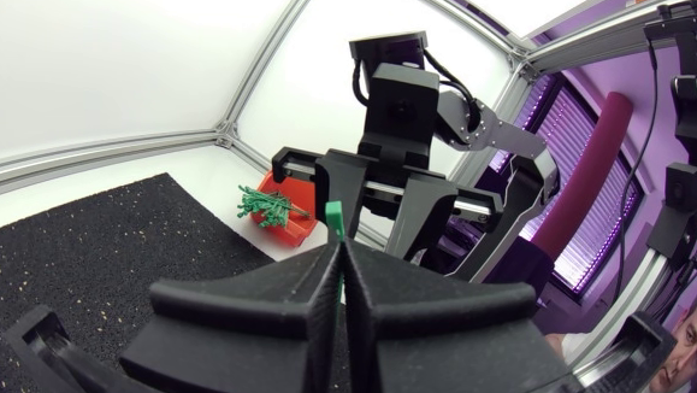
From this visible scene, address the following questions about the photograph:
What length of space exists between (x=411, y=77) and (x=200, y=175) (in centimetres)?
60.7

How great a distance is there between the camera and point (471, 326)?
3.9cm

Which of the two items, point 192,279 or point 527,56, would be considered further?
point 527,56

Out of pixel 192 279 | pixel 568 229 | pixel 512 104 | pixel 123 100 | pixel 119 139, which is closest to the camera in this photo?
pixel 192 279

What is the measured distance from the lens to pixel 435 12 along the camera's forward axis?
672 mm

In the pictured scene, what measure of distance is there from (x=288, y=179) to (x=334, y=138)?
0.642ft

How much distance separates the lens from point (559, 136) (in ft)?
7.206

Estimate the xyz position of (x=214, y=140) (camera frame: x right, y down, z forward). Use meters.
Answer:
(-0.428, -0.173, 0.787)

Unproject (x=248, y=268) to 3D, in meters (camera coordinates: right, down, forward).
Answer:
(-0.171, 0.127, 0.440)

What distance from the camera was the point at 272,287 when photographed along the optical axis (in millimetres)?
50

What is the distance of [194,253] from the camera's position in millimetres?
384

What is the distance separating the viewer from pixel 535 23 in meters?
0.476

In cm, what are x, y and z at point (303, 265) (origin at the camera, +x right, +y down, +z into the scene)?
(-1.2, 1.9, 7.0)

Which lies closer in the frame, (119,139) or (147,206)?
(147,206)

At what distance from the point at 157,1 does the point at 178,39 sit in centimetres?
12.3

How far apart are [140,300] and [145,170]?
1.102 feet

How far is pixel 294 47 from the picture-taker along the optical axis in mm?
757

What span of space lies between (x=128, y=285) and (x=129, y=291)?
0.034 ft

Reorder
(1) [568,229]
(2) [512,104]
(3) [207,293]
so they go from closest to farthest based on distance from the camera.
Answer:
(3) [207,293] → (2) [512,104] → (1) [568,229]

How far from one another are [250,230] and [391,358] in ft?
1.839

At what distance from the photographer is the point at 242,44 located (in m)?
0.646

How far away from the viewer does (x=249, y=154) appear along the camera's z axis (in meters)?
0.833

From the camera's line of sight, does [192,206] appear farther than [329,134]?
No
